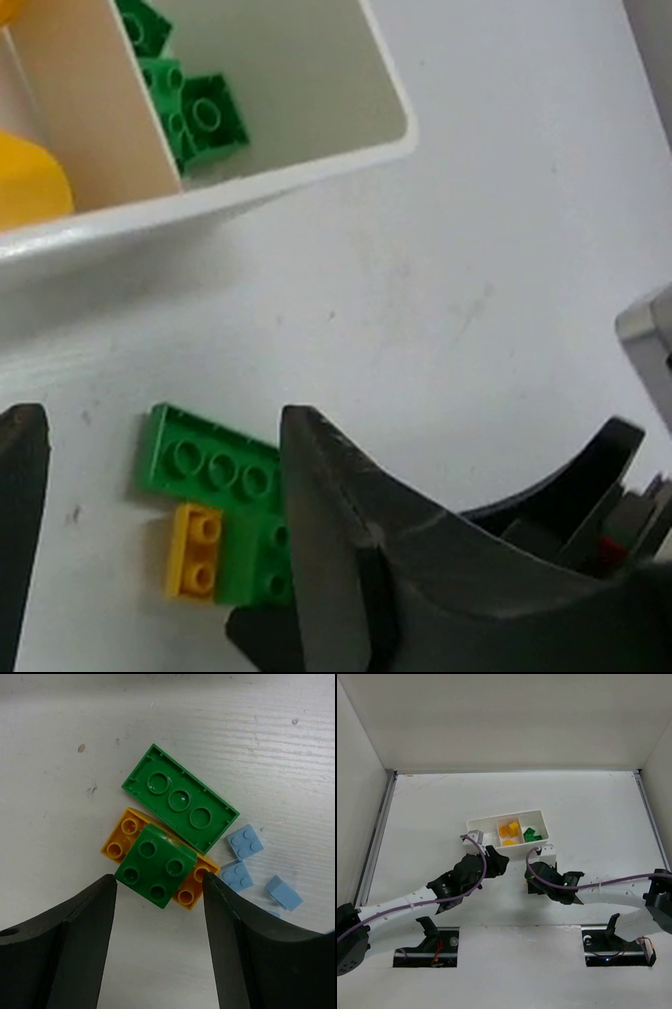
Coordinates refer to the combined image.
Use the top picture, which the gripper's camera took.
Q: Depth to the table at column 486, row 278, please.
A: 18.8 inches.
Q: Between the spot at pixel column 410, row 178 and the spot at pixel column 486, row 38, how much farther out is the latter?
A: 3.4 inches.
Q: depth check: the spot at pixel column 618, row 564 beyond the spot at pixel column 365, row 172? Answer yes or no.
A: No.
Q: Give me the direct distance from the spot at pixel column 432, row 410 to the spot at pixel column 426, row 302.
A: 2.2 inches.
